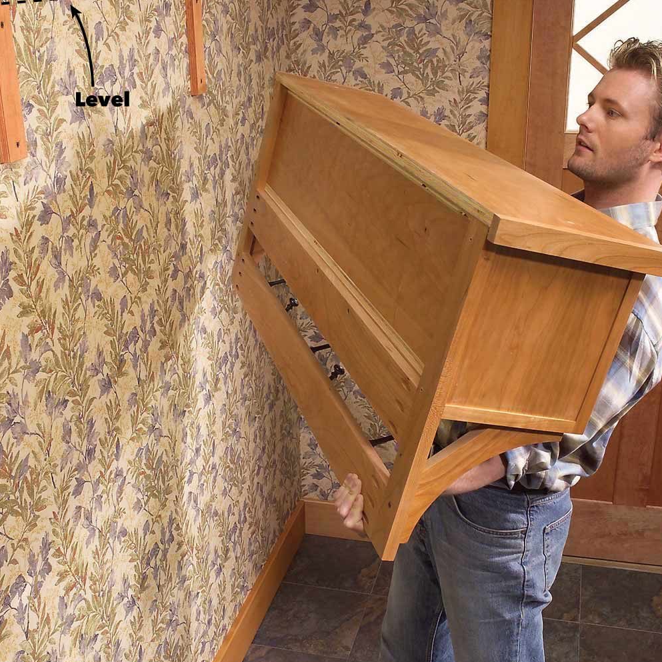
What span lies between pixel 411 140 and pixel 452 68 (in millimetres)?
1405

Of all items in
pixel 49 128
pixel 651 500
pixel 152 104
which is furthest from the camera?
pixel 651 500

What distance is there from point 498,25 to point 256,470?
1524 mm

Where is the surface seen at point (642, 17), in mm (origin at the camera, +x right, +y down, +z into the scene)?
(914, -923, 2522)

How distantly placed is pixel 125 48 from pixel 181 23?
1.00ft

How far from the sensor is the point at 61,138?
1.41m

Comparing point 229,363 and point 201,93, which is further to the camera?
point 229,363

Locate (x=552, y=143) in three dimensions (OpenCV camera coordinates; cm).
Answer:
(68, -57, 262)

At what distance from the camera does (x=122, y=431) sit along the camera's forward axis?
1686mm

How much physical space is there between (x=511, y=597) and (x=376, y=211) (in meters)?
0.74

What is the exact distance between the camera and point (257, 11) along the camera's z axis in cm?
239

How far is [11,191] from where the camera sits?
4.21ft

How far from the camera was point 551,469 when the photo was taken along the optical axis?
1.48 metres

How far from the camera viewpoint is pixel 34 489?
1392mm

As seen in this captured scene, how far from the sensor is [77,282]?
1.49m

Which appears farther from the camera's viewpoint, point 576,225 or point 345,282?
point 345,282

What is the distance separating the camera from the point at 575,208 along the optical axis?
1.17 metres

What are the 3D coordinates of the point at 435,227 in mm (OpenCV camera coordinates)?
(137, -135, 1116)

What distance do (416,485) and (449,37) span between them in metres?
1.85

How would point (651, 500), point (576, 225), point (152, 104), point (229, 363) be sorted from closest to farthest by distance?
point (576, 225)
point (152, 104)
point (229, 363)
point (651, 500)

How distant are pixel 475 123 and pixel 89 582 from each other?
5.88 ft

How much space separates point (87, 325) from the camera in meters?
1.54

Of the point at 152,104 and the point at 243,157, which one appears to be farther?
the point at 243,157
